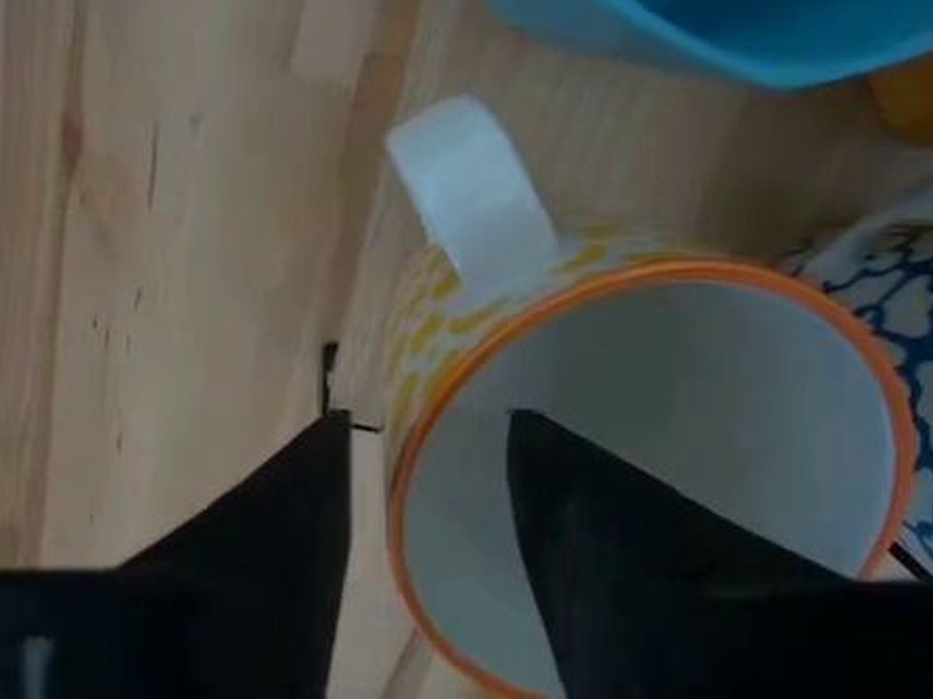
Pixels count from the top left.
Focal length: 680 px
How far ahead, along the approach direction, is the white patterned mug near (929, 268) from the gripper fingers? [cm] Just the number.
4.7
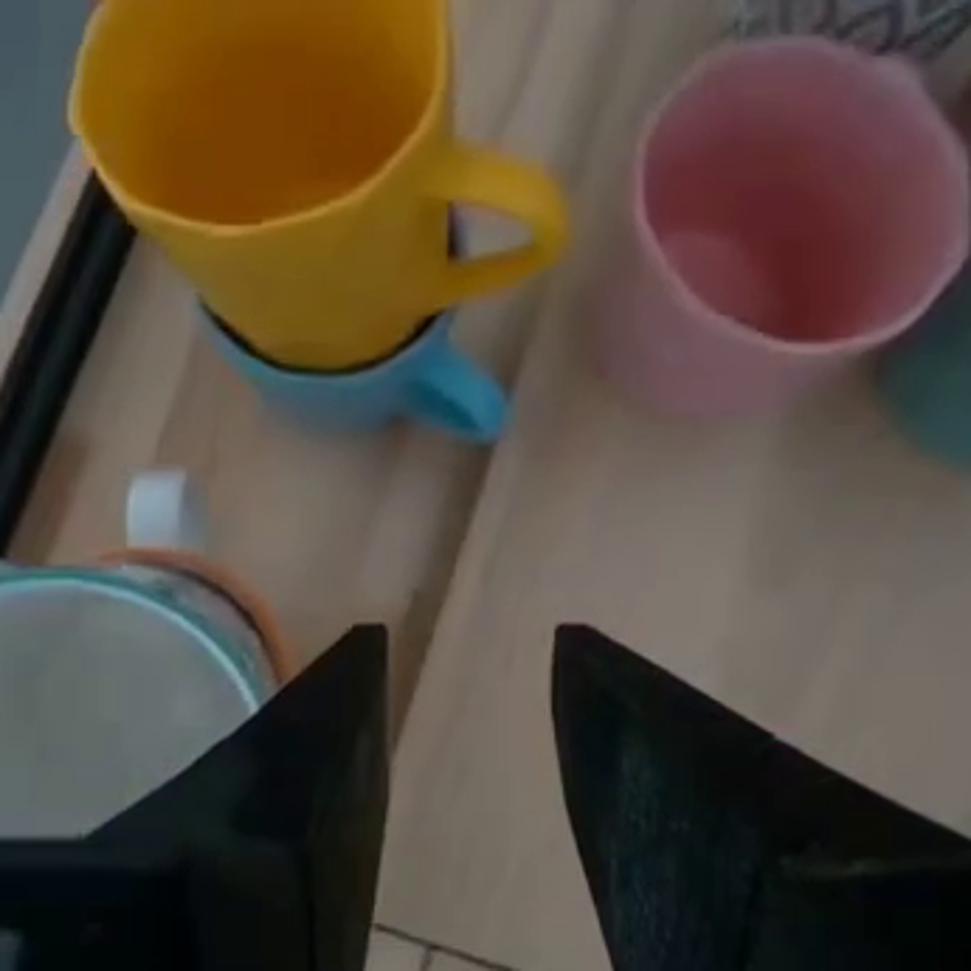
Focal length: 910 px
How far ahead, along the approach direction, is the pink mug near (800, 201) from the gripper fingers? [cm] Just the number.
20.5
